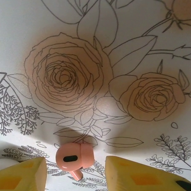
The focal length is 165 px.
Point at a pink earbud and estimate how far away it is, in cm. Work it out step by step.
Location: (73, 158)
Opposite edges: (60, 146), (89, 166)
Size in pixels = sqrt((89 - 60)^2 + (166 - 146)^2) = 35 px
True size ≈ 2.0 cm
Distance from the camera = focal length * true size / size in pixels = 165 * 2.0 / 35 = 9.4 cm
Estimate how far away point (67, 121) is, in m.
0.090
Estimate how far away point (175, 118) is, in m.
0.080
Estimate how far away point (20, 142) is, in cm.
10.5
